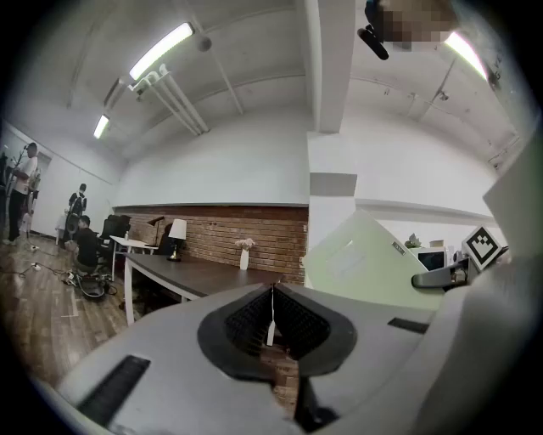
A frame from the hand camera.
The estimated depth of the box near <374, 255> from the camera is 24.8 centimetres.
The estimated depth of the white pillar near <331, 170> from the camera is 100.9 centimetres.
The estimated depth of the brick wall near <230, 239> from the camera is 141.9 centimetres.
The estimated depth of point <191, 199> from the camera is 154.0 centimetres.
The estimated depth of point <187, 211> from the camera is 168.4 centimetres.
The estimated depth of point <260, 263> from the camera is 127.2 centimetres.
